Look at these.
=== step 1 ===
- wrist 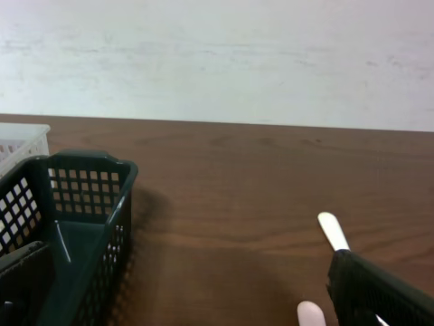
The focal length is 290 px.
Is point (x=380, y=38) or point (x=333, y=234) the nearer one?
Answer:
The nearer one is point (x=333, y=234).
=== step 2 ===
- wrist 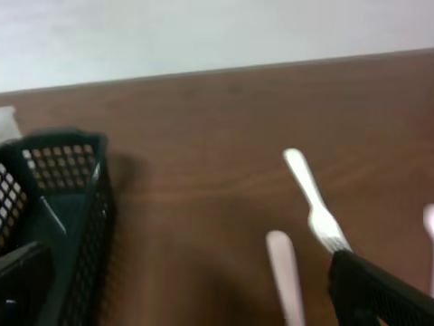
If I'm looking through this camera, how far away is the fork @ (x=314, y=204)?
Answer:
13.5 inches or so.
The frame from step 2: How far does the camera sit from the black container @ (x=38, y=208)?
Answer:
Roughly 13.4 inches from the viewpoint.
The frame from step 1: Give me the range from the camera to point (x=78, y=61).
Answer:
That's 21.3 inches.
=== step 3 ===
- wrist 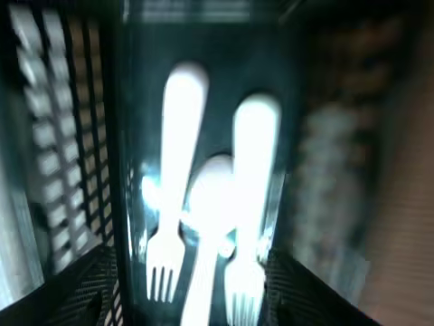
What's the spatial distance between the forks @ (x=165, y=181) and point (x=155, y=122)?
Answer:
It comes to 1.5 inches.
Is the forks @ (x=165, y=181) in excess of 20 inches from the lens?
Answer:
no
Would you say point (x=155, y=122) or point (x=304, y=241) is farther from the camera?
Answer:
Point (x=304, y=241) lies farther out.
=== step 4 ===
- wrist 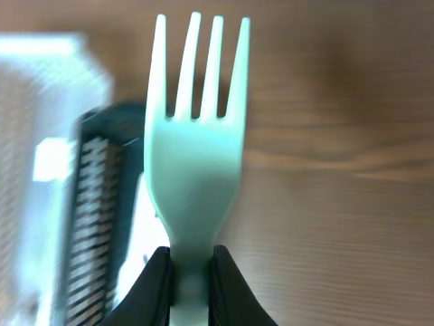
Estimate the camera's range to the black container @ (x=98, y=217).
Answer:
11.5 inches from the camera.
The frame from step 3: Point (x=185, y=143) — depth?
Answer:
Roughly 6.9 inches.
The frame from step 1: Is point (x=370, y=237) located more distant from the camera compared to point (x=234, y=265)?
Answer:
yes
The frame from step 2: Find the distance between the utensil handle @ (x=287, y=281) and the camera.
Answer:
The utensil handle @ (x=287, y=281) sits about 10.8 inches away.
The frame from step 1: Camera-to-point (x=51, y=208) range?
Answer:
Looks like 12.8 inches.
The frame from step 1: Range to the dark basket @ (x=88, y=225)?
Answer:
The dark basket @ (x=88, y=225) sits about 13.2 inches away.
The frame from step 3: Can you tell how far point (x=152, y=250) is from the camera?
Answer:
About 8.0 inches from the camera.
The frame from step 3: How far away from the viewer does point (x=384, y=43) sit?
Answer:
That's 6.5 inches.
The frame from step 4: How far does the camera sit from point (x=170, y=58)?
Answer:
The depth is 13.6 inches.
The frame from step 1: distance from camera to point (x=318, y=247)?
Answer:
That's 13.2 inches.
